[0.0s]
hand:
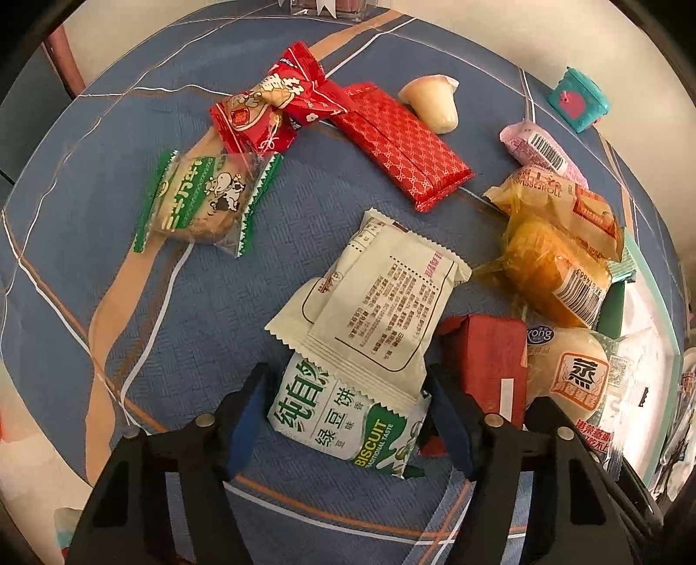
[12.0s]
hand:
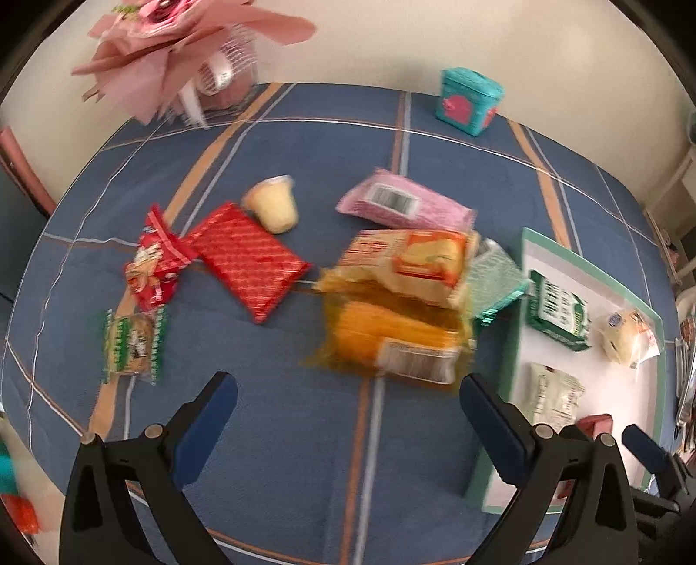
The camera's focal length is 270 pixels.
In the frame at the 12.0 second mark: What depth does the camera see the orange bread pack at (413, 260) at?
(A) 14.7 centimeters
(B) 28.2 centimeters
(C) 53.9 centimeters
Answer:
(A) 14.7 centimeters
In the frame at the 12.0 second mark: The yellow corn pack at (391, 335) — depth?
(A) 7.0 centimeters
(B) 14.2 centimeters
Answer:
(B) 14.2 centimeters
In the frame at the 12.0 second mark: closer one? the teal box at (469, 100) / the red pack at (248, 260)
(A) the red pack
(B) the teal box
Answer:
(A) the red pack
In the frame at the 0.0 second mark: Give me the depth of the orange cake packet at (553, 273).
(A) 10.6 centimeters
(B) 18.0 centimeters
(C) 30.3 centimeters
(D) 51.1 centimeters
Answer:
(A) 10.6 centimeters
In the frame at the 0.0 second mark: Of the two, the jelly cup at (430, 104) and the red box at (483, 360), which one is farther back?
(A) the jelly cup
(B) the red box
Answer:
(A) the jelly cup
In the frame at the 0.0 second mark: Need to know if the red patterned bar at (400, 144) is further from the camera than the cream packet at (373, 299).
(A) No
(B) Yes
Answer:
(B) Yes
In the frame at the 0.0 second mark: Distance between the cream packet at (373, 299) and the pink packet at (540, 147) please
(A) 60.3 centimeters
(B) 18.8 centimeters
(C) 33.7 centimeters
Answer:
(B) 18.8 centimeters
